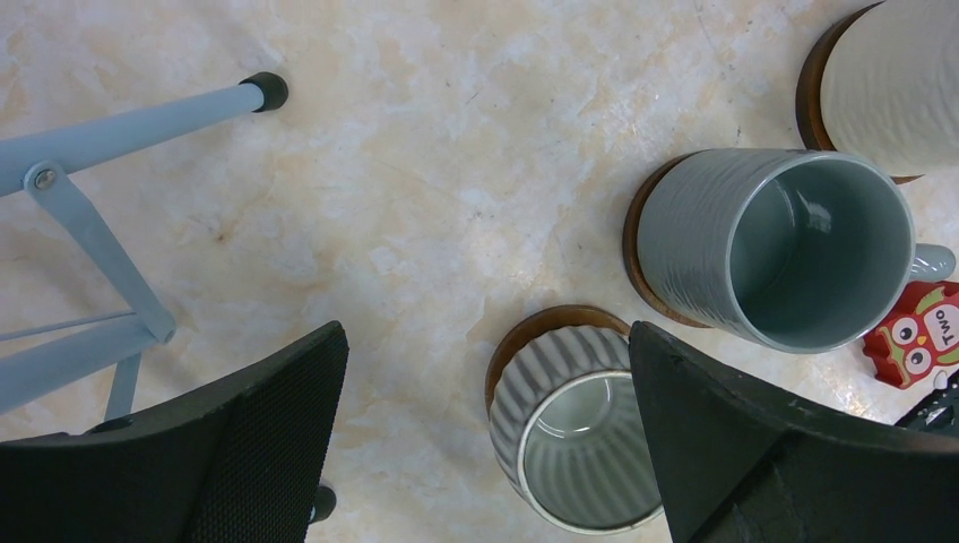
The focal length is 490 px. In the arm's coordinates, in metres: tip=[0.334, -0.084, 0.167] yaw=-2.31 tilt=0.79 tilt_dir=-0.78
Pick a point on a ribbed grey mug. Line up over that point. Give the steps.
Ribbed grey mug: pixel (784, 257)
Spot straight below the gripper: (476, 284)
Offset right in the image: about 0.186 m
Offset up in the image: about 0.018 m
Image right, in the arm's axes = (cos(yaw), sin(yaw)) = (cos(-2.31), sin(-2.31)) = (-0.674, -0.739)
Image up, in the arm's axes = (-sin(yaw), cos(yaw)) = (0.739, -0.674)
Move = offset right * image right + offset up * image up = 0.186 * (-0.674, -0.739) + 0.018 * (0.739, -0.674) = (-0.112, -0.150) m
Target = tip + move = (0.334, -0.084) + (-0.112, -0.150) = (0.222, -0.234) m
Length of the move = sqrt((-0.112)^2 + (-0.150)^2) = 0.187 m
Lined up already (within 0.02 m)? 0.187 >= 0.02, so no
